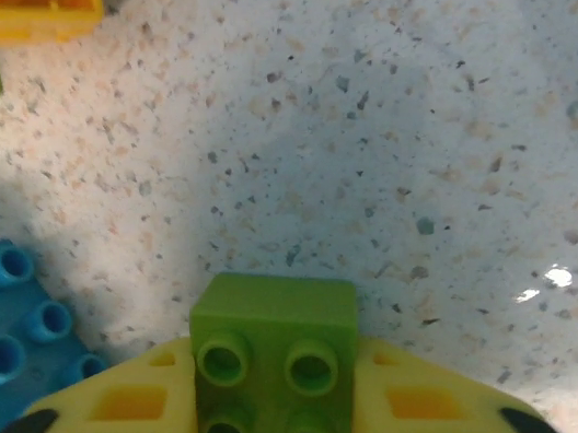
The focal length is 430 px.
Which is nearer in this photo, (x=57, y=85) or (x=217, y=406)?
(x=217, y=406)

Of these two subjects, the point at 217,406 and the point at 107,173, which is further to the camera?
the point at 107,173

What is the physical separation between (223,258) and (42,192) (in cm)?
4.7

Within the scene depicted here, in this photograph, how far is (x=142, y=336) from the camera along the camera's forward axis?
0.348 ft

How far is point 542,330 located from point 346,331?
46 millimetres

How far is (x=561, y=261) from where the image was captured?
88 mm

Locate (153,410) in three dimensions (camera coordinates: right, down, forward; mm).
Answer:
(-22, 32, 70)

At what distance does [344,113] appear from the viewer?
8.7 centimetres

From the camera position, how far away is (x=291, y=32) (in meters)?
0.084

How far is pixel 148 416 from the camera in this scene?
0.231 ft

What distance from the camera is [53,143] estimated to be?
97 millimetres

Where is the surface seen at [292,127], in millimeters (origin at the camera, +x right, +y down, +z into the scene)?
(1, -19, 89)

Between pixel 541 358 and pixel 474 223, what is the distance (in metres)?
0.033

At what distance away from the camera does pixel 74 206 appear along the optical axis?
0.328 ft

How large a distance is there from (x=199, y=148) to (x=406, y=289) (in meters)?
0.054

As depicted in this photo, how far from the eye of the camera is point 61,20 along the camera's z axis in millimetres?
72

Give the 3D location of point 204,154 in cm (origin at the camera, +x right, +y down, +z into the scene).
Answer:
(-1.9, -1.4, 9.3)

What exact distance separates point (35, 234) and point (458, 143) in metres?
0.100

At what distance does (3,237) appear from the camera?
0.105 meters

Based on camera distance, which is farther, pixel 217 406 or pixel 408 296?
pixel 408 296

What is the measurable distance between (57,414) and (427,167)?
0.077 m
